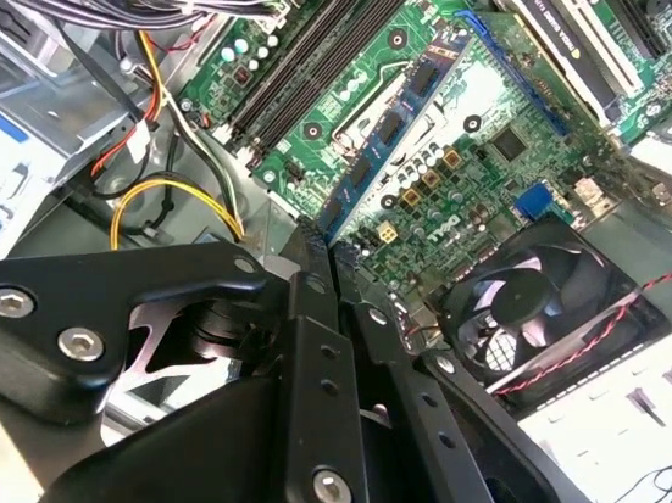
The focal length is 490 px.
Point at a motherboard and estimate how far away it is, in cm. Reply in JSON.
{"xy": [432, 157], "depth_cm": 32.3}
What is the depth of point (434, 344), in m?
0.351
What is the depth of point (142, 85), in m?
0.297
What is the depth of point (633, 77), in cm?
28.5
